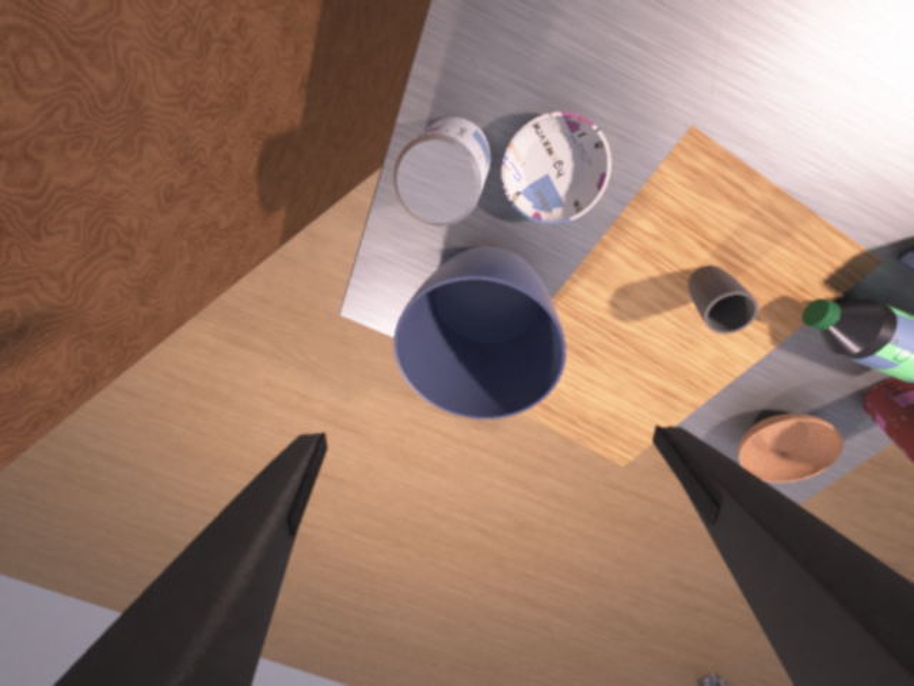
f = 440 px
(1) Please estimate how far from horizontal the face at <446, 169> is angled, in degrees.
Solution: 0
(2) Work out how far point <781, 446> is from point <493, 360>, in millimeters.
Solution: 412
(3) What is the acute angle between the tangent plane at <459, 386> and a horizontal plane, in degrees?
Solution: 82
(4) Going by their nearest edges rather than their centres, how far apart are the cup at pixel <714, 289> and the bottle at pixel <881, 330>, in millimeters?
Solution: 77
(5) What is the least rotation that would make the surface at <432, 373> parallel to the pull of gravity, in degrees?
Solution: 7
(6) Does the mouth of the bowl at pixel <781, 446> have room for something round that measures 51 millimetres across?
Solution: Yes
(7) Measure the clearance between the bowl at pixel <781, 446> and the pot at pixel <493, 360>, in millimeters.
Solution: 296
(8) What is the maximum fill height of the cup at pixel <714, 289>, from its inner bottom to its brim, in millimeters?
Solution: 68
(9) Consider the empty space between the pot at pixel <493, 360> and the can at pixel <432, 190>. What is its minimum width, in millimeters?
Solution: 43
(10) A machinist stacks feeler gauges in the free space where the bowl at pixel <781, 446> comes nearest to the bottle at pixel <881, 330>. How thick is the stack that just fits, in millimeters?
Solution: 82
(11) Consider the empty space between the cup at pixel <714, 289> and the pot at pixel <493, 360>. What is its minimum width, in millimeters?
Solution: 139
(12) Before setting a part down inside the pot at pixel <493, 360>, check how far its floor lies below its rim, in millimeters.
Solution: 117
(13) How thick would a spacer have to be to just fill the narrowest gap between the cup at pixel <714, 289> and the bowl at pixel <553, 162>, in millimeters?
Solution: 142
